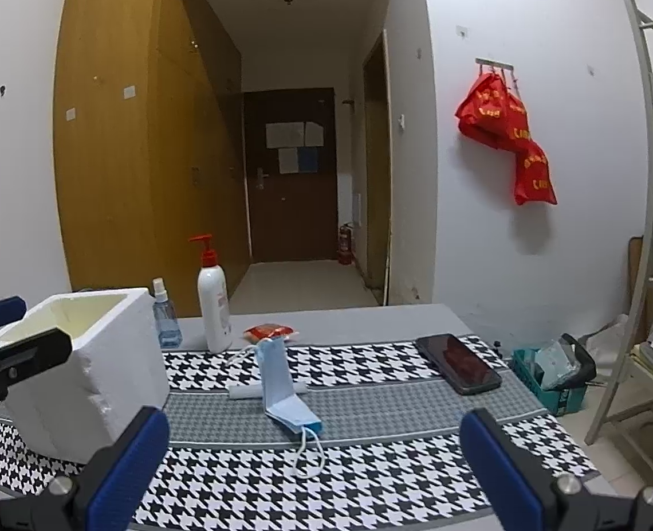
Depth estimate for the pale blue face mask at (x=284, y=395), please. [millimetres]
Approximately 428 mm.

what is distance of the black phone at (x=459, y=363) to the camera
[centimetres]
About 48.8 cm from the camera.

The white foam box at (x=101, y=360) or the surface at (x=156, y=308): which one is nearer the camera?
The white foam box at (x=101, y=360) is nearer.

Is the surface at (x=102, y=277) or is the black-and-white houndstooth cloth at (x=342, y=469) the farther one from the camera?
the surface at (x=102, y=277)

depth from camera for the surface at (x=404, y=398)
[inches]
17.1 in.

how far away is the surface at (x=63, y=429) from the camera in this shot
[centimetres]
27.1 cm from the camera.

